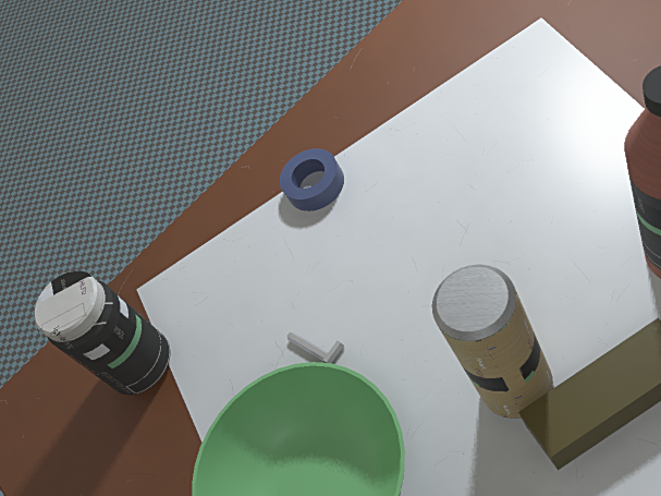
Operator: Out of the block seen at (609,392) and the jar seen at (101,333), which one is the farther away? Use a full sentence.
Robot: In this photo, of the block seen at (609,392) and the jar seen at (101,333), the more distant one is the jar.
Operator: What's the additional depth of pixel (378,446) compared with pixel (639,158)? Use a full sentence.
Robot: Relative to pixel (639,158), pixel (378,446) is further back by 10.2 centimetres.
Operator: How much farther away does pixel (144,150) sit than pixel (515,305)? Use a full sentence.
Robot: How much farther pixel (144,150) is than pixel (515,305) from the camera: 153.9 centimetres.
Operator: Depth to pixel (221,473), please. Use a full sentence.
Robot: The distance between the camera and pixel (221,473) comes out to 69.7 centimetres.
